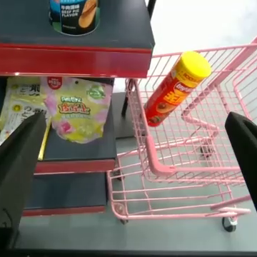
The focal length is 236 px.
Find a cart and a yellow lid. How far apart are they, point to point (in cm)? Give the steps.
Cart: at (154, 167), depth ~ 45.2 cm
Yellow lid: at (194, 65), depth ~ 46.4 cm
Difference in the image plane ~ 21.6 cm
Depth difference = 46.4 - 45.2 = 1.2 cm
Total distance = sqrt(difference in the image plane**2 + depth difference**2) = sqrt(21.6**2 + 1.2**2) = 21.6 cm
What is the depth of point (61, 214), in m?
1.020
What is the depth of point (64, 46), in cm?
28.7
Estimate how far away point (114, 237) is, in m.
1.051
